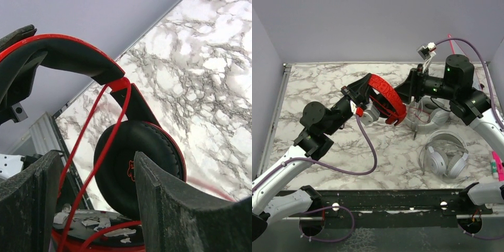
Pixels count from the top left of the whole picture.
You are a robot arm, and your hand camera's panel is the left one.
farther one between the black ear cup near (117, 152) and point (96, 138) ... point (96, 138)
point (214, 109) z distance from camera ... 53 centimeters
camera depth of point (240, 105) ... 50 centimeters
point (244, 236) depth from viewpoint ... 4 centimeters
front-most of point (178, 97), point (159, 211) ... point (159, 211)
